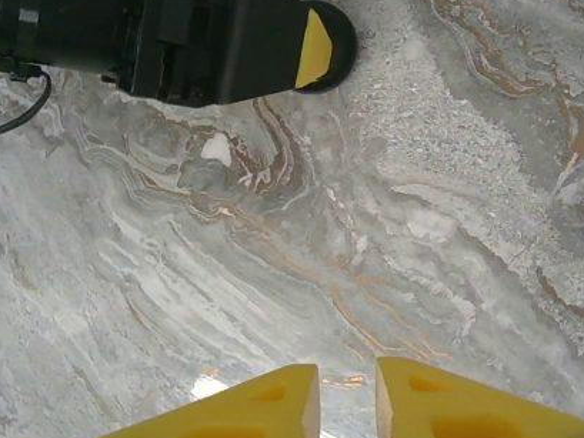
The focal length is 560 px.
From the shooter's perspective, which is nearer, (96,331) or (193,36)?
(193,36)

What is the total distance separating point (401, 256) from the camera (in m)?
0.284

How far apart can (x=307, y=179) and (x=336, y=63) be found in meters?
0.065

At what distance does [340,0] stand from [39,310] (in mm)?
278

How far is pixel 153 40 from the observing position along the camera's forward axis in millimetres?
211

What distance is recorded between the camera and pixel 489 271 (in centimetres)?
26.5

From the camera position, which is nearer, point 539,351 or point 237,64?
point 237,64

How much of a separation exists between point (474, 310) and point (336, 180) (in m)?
0.097

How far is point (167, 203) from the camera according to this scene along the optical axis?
34.7 cm

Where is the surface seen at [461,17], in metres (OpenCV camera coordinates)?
(0.087, -0.104, 0.273)

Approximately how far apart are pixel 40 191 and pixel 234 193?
151 millimetres

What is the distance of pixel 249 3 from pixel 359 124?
0.097 m

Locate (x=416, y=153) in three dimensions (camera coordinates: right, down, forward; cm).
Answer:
(6.4, -3.4, 28.2)

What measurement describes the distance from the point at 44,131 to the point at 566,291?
34.1cm

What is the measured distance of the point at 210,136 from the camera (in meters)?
0.335

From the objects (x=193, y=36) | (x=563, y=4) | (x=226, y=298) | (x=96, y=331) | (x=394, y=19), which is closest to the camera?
(x=193, y=36)

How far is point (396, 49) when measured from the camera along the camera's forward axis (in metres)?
0.288

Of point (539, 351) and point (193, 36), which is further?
point (539, 351)

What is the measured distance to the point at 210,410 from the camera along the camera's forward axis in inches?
3.02

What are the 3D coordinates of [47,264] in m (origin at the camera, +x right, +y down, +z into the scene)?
(-0.160, 0.029, 0.385)

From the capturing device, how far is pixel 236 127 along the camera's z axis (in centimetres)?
32.8

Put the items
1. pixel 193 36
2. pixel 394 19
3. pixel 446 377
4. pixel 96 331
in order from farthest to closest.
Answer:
pixel 96 331 > pixel 394 19 > pixel 193 36 > pixel 446 377

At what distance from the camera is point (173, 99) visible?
231 millimetres
